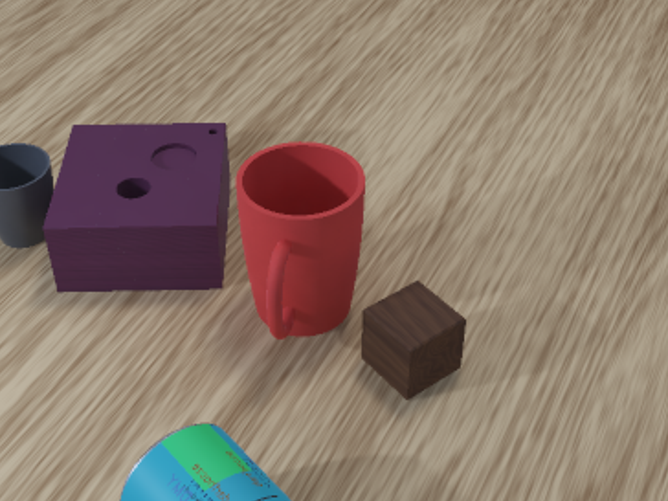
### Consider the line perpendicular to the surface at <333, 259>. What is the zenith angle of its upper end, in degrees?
87

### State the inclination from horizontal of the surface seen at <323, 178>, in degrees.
88

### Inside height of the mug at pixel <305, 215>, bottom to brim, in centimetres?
10.9

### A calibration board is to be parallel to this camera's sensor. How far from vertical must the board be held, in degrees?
41

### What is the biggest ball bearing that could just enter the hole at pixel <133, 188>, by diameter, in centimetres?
2.5

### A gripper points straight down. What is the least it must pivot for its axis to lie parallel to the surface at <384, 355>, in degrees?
0

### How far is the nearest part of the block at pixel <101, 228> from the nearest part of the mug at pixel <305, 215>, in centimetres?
2.1

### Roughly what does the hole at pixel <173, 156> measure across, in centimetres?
3.4

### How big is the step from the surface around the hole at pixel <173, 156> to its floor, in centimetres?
0.4

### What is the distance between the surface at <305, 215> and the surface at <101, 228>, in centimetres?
16.1

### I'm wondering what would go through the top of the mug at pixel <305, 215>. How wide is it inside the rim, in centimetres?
7.7

